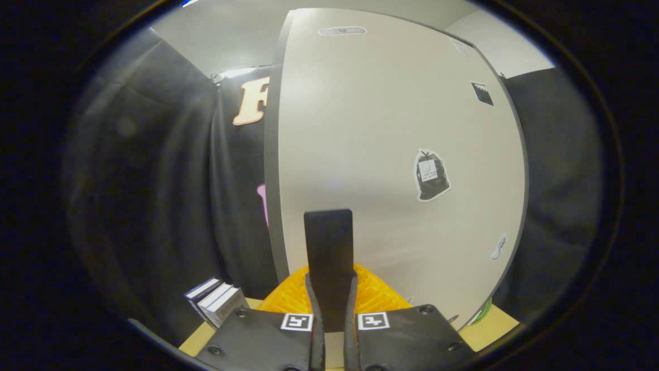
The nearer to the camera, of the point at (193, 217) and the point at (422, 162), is the point at (422, 162).
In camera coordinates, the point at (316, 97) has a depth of 0.14 m.
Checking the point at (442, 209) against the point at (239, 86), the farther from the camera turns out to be the point at (239, 86).
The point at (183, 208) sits 0.69 m from the camera.
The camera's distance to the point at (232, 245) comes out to 0.78 m.
